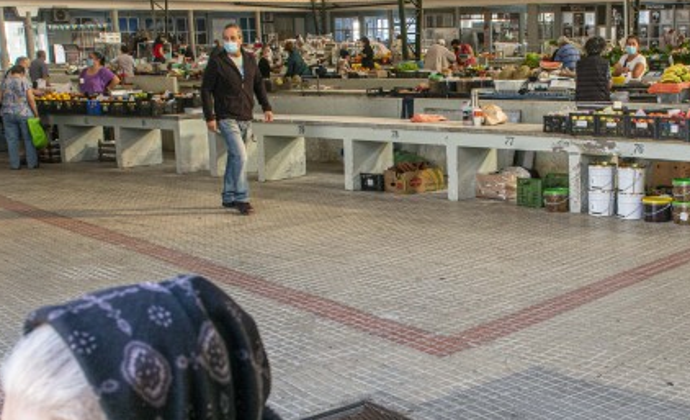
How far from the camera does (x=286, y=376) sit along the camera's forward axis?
17.8ft

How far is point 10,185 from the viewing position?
44.5ft

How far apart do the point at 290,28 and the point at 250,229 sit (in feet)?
141

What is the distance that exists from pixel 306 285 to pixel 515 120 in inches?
220

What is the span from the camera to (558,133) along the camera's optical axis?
10.1 m

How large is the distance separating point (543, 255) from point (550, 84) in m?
5.45

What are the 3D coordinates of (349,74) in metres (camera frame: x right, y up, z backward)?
(0.09, 2.54, -19.24)

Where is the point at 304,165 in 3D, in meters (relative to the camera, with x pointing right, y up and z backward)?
(-0.52, 0.59, -13.73)

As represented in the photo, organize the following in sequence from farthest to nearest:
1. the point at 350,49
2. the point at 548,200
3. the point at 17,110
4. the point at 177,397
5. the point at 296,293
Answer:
the point at 350,49 > the point at 17,110 > the point at 548,200 > the point at 296,293 > the point at 177,397

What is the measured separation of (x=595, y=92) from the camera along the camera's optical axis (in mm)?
11296

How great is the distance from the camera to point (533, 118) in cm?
1226

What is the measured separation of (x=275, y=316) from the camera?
6.60m

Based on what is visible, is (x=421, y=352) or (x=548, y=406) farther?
(x=421, y=352)

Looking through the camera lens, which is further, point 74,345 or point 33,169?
point 33,169

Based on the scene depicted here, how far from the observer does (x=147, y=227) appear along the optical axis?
1001 centimetres

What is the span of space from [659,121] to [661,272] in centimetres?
237

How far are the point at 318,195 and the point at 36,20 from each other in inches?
1308

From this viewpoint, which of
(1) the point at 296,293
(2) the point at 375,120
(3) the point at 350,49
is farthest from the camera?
(3) the point at 350,49

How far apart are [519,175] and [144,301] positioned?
9.96 meters

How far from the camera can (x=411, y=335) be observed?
6.04m

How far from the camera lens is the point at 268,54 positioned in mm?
26013

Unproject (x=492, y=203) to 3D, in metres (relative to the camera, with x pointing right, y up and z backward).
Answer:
(1.59, 0.07, -10.80)

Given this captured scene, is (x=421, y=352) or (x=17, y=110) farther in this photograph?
(x=17, y=110)
